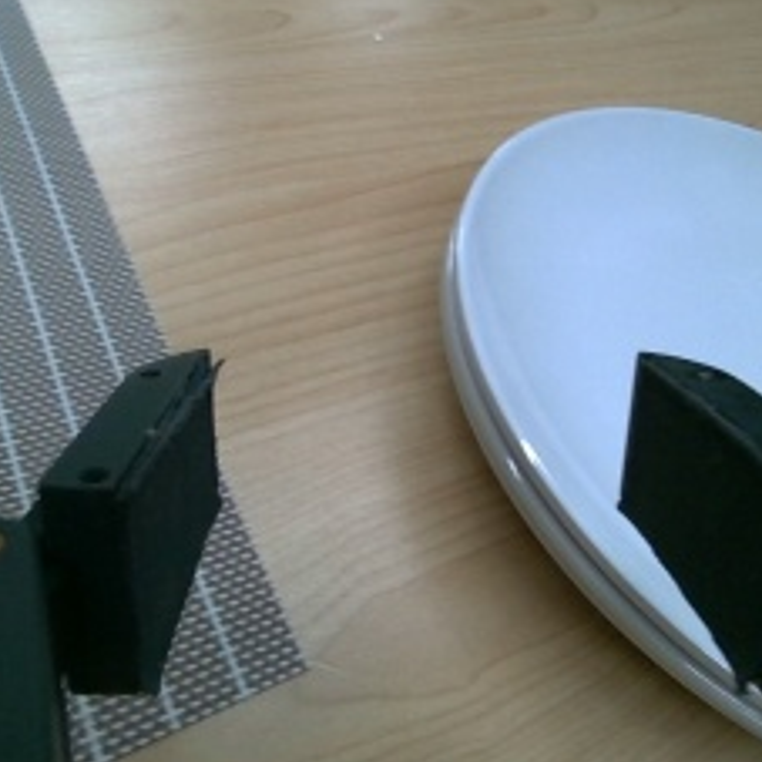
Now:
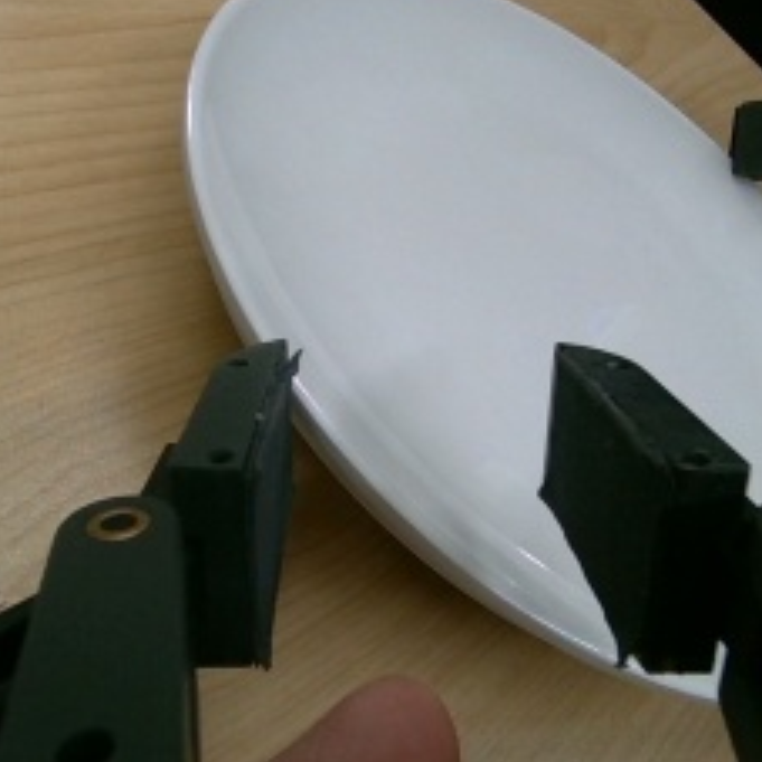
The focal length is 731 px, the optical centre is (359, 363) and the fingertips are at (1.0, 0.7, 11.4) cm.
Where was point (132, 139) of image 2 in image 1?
[388, 283]
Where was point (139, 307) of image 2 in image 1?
[398, 427]
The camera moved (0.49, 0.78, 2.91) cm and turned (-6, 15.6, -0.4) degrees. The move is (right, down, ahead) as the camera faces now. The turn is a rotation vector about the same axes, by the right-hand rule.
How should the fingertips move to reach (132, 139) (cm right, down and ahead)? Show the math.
Same point in image 1: (388, 283)
Lens distortion: small
Corrected for the turn = (388, 283) rotated by (6, -15.6, 0.4) degrees = (185, 200)
Disparity in y = 200 - 139 = 61 px
Pixels from centre = 200 - 363 = -163 px
Depth = (focal length · move down - pixels from centre · move ahead) / disparity = (731 · 0.78 - (-163) · 2.91) / 61 = (570.18 - (-474.33)) / 61 = 1044.51 / 61 = 17.1 cm
Right of the camera = (x - centre x) · depth / focal length = (132 - 359) · 17.1 / 731 = -5.3 cm
Down from the camera = (y - centre y) · depth / focal length = (139 - 363) · 17.1 / 731 = -5.2 cm
From the fingertips = (right, down, depth) - fingertips = (-5.3, -5.2, 17.1) - (1.0, 0.7, 11.4) = (-6.3, -5.9, 5.7) cm
If I closed now, would that point be between the fingertips? no
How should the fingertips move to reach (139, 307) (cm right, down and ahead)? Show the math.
Same point in image 1: (398, 427)
Lens distortion: small
Corrected for the turn = (398, 427) rotated by (6, -15.6, 0.4) degrees = (196, 350)
Disparity in x = 196 - 139 = 57 px
Pixels from centre = 196 - 359 = -163 px
Depth = (focal length · move right - pixels from centre · move ahead) / disparity = (731 · 0.49 - (-163) · 2.91) / 57 = (358.19 - (-474.33)) / 57 = 832.52 / 57 = 14.6 cm
Right of the camera = (x - centre x) · depth / focal length = (139 - 359) · 14.6 / 731 = -4.4 cm
Down from the camera = (y - centre y) · depth / focal length = (307 - 363) · 14.6 / 731 = -1.1 cm
From the fingertips = (right, down, depth) - fingertips = (-4.4, -1.1, 14.6) - (1.0, 0.7, 11.4) = (-5.4, -1.8, 3.2) cm
If I closed now, would that point be between the fingertips? no
